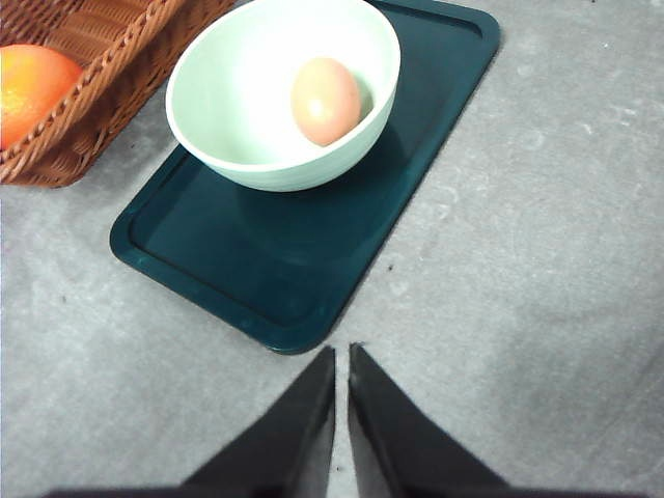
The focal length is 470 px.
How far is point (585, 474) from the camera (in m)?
0.205
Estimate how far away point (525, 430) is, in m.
0.217
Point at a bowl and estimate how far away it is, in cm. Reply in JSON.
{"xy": [231, 80], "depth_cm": 30.1}
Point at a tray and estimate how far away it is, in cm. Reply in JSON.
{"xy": [275, 264], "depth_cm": 27.5}
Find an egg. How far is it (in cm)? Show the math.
Pixel: (326, 104)
Edge pixels: (292, 115), (356, 83)
Apparent size = sqrt((356 - 292)^2 + (115 - 83)^2) = 72 px
Actual size: about 4.3 cm
Distance from the camera = focal length * actual size / apparent size = 470 * 4.3 / 72 = 28.1 cm
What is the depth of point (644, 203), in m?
0.253
